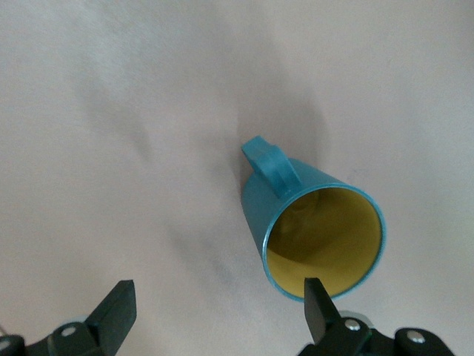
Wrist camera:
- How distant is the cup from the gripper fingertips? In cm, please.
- 11.5cm in a straight line.
